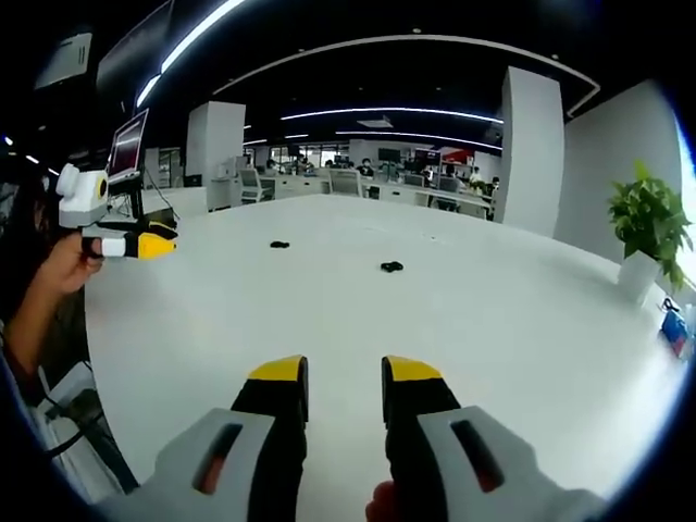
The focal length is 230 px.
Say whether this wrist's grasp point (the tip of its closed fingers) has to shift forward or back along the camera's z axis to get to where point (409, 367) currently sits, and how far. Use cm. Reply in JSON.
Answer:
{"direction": "back", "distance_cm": 3.7}

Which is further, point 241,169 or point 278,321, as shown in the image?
point 241,169

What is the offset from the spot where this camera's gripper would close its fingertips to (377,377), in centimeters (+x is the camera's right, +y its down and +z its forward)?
(1.2, 3.1, 2.7)

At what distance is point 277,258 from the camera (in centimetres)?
35.2

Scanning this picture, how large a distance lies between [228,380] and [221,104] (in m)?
5.21

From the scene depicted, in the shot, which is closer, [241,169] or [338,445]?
[338,445]

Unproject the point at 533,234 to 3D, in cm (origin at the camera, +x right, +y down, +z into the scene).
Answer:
(79.7, -11.3, 74.5)

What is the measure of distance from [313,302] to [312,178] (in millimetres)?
2711

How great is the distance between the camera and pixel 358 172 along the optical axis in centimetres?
227.9

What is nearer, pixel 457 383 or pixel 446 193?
pixel 457 383

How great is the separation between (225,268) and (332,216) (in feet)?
1.28

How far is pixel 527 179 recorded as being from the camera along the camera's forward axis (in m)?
1.66

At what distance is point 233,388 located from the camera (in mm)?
130

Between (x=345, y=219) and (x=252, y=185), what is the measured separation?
303.0cm

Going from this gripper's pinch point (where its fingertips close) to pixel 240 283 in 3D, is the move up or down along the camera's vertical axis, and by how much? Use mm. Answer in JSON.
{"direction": "up", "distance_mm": 27}

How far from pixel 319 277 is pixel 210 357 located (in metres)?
0.17

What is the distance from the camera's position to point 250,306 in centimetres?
22.8

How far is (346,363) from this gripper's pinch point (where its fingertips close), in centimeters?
4.8

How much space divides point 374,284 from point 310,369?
155 millimetres

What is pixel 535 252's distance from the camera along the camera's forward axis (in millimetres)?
490

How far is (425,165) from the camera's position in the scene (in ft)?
13.51

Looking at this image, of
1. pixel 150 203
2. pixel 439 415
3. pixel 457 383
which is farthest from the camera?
pixel 150 203

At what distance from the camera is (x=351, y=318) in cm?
22.4

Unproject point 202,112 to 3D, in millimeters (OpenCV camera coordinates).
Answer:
(-2886, -2982, 3264)

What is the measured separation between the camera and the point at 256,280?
0.28 meters

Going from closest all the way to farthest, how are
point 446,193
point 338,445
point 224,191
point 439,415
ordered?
point 439,415 → point 338,445 → point 446,193 → point 224,191

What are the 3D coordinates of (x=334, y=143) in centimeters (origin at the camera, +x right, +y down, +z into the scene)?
(-27.9, -273.2, 488.3)
